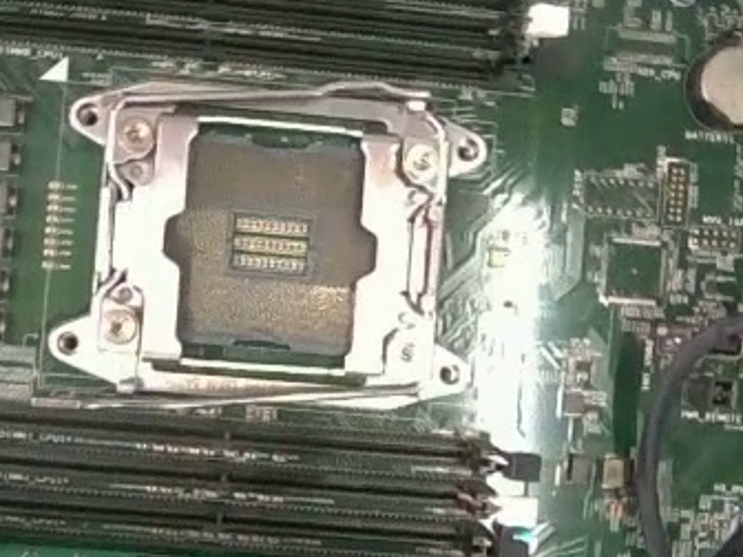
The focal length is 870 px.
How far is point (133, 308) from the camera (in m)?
0.211
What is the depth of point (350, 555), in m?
0.215
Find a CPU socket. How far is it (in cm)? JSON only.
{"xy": [268, 250], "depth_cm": 21.4}
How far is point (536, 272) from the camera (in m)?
0.220
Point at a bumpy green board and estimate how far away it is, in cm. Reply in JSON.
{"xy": [618, 224], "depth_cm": 22.1}
